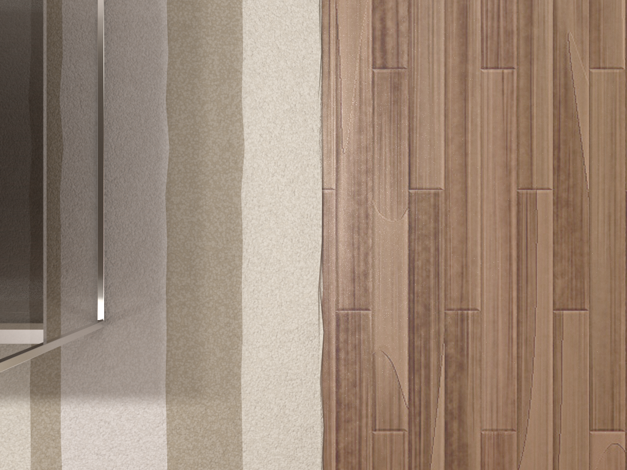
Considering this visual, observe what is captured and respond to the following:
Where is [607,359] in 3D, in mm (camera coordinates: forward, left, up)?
(1287, -697, -295)

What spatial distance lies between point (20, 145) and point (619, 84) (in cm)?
132

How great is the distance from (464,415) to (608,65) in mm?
898

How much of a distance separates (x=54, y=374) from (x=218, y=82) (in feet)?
2.60

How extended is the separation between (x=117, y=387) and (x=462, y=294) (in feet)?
2.77

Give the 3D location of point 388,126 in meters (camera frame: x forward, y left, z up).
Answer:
(1.29, -0.18, 0.26)

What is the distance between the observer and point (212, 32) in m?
1.28

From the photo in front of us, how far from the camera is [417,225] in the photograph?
129 centimetres

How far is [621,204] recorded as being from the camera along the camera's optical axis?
1286mm

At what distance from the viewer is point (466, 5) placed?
4.22 ft

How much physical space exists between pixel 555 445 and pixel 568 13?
1027mm

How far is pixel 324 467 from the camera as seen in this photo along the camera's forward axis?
129 centimetres

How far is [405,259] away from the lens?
1.29 metres

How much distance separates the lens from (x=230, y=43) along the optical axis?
1.27 m

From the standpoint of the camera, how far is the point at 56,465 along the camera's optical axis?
128 centimetres

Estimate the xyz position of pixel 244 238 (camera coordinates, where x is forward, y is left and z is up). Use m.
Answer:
(1.28, 0.16, -0.01)

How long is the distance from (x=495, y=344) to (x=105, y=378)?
3.04 feet

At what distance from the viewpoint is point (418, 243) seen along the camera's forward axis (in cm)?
129
